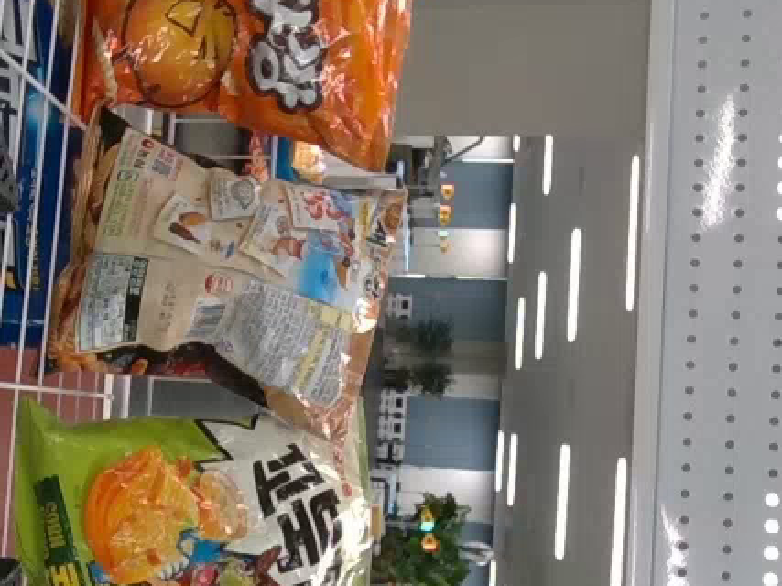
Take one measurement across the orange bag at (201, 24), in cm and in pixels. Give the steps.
Physical size ≈ 19.9 cm
Edges: (85, 4), (401, 59)
Apparent size = √((401 - 85)² + (59 - 4)²) = 321 px
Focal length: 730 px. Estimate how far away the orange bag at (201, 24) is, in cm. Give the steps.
Depth = focal length · physical size / apparent size = 730 · 19.9 / 321 = 45.3 cm
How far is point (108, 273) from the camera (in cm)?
39.3
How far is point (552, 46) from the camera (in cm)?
174.3
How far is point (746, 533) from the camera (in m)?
0.428
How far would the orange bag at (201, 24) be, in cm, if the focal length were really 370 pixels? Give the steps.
Depth = focal length · physical size / apparent size = 370 · 19.9 / 321 = 22.9 cm
